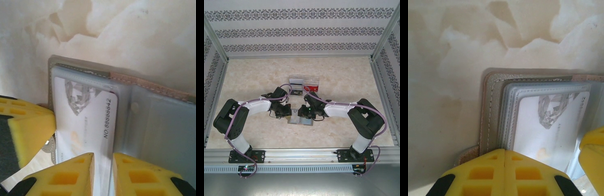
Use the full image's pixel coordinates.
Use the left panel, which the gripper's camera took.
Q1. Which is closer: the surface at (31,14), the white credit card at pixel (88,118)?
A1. The white credit card at pixel (88,118)

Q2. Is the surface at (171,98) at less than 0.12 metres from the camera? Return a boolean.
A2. True

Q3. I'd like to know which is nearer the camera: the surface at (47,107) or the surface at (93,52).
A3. The surface at (93,52)

